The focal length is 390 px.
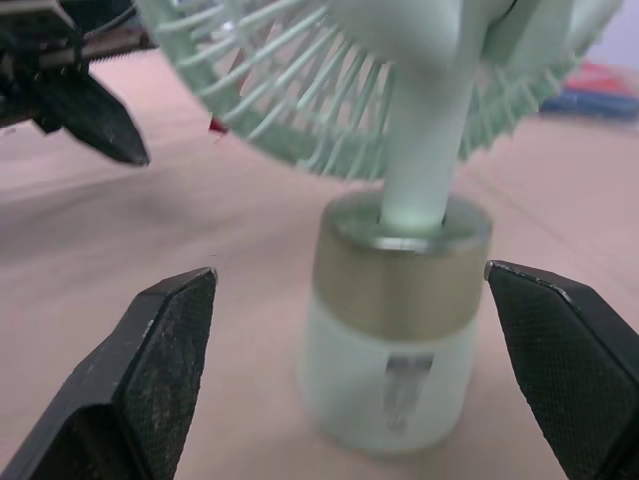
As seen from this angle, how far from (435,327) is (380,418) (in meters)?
0.045

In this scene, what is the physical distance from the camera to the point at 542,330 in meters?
0.077

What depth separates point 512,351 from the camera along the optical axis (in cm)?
8.9

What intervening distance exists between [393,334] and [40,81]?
23.4 cm

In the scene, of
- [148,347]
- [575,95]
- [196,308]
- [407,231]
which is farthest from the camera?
[575,95]

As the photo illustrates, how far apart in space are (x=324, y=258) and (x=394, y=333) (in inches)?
1.29

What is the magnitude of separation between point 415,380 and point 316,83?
100mm

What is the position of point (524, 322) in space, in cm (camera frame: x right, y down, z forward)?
(4.4, 1.7, 8.4)

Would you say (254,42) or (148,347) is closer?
(148,347)

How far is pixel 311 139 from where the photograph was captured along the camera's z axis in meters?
0.110

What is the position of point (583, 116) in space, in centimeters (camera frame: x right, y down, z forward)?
(26.5, -12.6, 39.0)

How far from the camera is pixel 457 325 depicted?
0.128 m

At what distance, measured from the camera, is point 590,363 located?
6.4 cm

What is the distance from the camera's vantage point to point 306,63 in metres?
0.094

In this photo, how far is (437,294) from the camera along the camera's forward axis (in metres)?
0.119

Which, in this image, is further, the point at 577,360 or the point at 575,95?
the point at 575,95

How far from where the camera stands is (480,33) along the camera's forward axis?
0.257ft

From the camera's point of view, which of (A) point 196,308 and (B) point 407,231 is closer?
(A) point 196,308

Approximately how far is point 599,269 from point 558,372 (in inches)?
7.64

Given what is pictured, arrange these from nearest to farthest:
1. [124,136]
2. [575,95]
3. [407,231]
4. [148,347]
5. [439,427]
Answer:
[148,347], [407,231], [439,427], [124,136], [575,95]

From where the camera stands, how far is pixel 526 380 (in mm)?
83

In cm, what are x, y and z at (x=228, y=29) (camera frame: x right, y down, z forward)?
(-2.2, -4.9, 9.1)

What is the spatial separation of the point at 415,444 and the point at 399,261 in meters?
0.083
